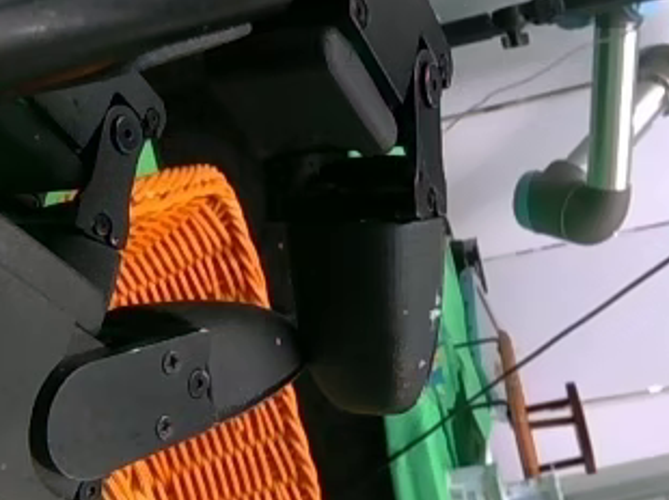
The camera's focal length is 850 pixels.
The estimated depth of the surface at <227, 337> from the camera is 12.4 cm.
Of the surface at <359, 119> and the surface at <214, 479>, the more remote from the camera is the surface at <214, 479>.
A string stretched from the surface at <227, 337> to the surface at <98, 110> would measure 4.0 cm.
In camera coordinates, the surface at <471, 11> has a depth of 149.3 cm.
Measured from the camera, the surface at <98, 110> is 12.9 cm away.
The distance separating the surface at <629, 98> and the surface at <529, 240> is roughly 65.9 cm.
